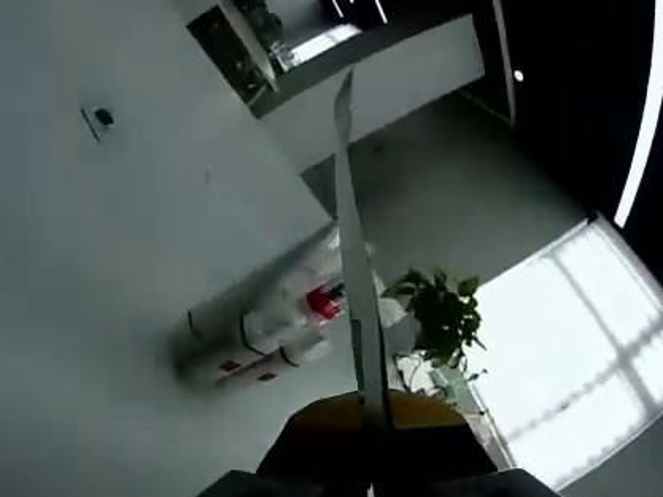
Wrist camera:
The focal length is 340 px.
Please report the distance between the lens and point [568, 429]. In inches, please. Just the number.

65.7

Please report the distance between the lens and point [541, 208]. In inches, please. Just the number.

99.3

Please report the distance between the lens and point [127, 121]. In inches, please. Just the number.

13.2

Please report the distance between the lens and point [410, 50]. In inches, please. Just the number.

92.6

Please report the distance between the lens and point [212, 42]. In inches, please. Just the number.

123.2

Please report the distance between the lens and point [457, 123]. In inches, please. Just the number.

131.0

